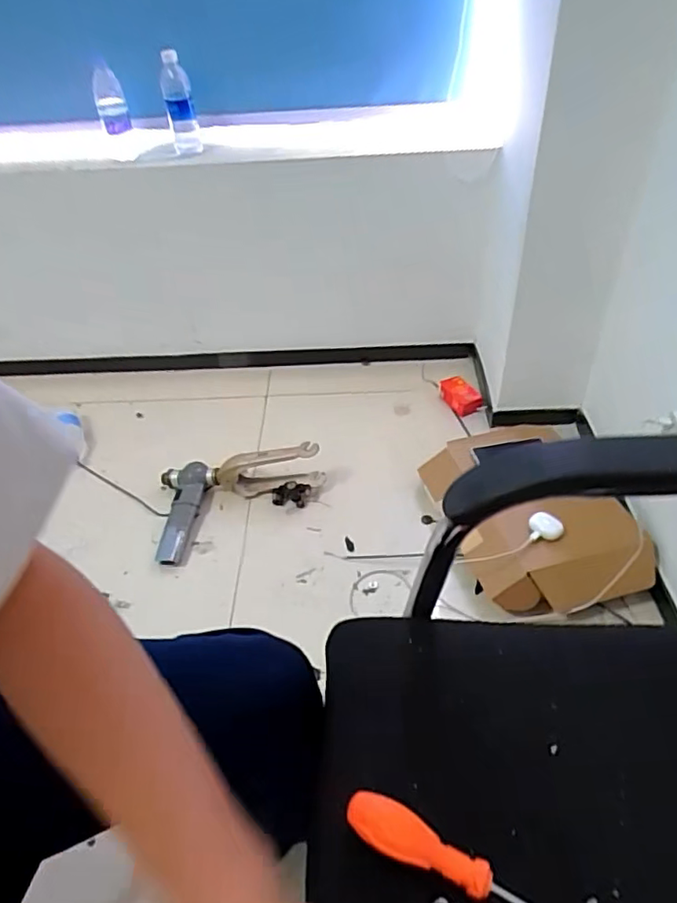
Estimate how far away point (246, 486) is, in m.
1.20
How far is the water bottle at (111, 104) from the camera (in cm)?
130.2
